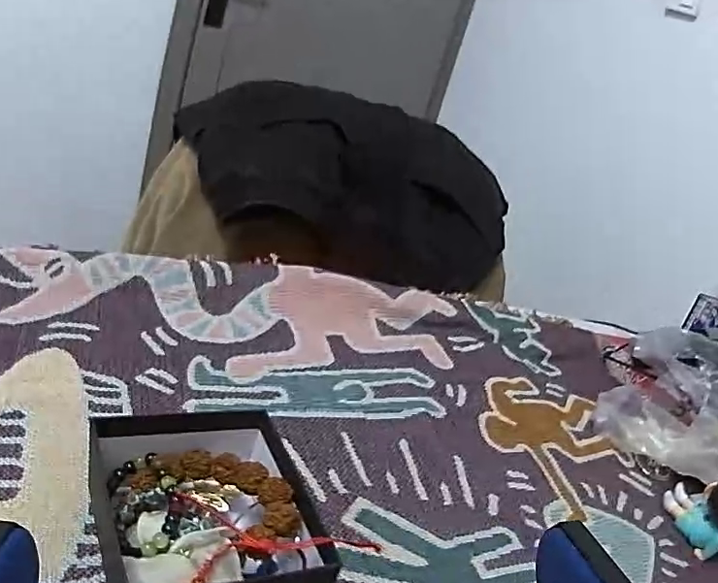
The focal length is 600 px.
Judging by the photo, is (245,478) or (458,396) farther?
(458,396)

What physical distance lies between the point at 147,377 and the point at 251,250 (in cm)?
34.3

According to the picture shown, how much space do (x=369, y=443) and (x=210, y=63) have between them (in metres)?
1.449

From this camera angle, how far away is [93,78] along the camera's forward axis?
1487 millimetres

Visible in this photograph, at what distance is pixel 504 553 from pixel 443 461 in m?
0.093

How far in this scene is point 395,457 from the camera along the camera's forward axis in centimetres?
43.2

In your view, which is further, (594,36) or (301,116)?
(594,36)

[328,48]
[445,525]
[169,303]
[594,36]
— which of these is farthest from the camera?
[328,48]

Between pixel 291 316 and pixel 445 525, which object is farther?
pixel 291 316

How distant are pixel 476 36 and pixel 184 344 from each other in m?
1.616

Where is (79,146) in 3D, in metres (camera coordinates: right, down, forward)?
(-0.798, -0.439, 1.568)

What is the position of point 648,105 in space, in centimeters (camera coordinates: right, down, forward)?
(63.5, -41.2, 114.8)

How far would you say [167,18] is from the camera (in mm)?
1480

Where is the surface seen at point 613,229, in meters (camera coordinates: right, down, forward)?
(0.564, -0.145, 1.233)

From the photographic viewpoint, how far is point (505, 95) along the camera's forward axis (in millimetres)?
1604

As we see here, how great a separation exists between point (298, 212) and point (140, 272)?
25.1 centimetres

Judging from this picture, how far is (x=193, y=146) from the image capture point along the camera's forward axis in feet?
2.353

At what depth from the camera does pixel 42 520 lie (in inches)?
11.01

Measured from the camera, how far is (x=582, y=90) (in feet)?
4.372

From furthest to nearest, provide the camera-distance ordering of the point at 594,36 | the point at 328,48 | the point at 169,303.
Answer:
the point at 328,48 → the point at 594,36 → the point at 169,303

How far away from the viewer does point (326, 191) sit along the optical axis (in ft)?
2.506

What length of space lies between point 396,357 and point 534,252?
1011 mm

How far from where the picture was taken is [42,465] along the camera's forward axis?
1.025 ft
